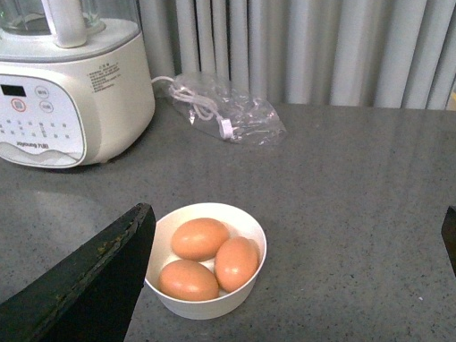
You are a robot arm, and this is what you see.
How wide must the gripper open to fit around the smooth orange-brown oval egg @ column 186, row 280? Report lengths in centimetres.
3.3 centimetres.
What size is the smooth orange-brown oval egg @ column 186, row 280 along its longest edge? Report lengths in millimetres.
53 millimetres.
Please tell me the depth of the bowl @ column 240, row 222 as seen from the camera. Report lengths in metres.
0.377 metres.
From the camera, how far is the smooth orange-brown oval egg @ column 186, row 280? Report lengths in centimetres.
30.8 centimetres.
